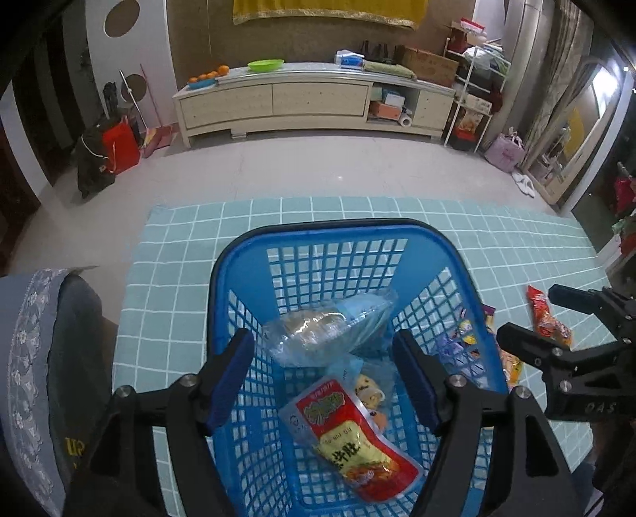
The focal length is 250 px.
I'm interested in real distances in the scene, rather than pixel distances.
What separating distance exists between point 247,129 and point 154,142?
27.70 inches

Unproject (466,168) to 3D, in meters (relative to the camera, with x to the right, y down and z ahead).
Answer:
(0.911, -0.621, 1.251)

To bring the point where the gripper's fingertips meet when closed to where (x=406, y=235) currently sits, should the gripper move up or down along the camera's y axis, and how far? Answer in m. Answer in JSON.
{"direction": "up", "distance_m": 0.060}

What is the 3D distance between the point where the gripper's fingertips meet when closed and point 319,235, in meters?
0.070

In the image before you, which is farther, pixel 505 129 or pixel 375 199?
pixel 505 129

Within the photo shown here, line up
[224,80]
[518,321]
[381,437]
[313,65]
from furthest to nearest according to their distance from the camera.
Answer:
[313,65] > [224,80] > [518,321] > [381,437]

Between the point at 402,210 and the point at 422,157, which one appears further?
the point at 422,157

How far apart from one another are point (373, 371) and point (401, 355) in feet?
0.429

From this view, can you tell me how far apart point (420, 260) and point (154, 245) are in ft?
1.157

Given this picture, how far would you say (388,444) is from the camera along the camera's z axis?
15.7 centimetres

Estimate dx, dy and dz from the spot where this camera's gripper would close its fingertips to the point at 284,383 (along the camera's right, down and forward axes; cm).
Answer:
(-3.7, 8.0, 9.1)

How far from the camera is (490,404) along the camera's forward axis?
58 mm

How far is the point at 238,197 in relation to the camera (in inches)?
38.23

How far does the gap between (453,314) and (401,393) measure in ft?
0.365

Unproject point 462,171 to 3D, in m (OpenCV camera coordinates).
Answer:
(0.849, -0.582, 1.223)

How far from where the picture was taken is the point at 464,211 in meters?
0.376

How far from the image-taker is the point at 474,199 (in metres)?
1.096

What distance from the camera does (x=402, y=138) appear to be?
4.404ft

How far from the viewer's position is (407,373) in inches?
3.54

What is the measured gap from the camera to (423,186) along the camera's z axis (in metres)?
1.093

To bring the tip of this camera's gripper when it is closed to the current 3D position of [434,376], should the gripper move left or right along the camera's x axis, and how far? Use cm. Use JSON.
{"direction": "right", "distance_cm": 4.1}

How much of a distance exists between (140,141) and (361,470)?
1868 mm

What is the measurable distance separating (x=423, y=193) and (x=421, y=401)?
1168 millimetres

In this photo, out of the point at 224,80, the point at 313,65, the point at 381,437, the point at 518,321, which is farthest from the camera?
the point at 313,65

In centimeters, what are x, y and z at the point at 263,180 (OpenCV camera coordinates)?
(-26.4, -39.5, 103.5)

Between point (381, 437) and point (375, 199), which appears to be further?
point (375, 199)

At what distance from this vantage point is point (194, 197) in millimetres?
968
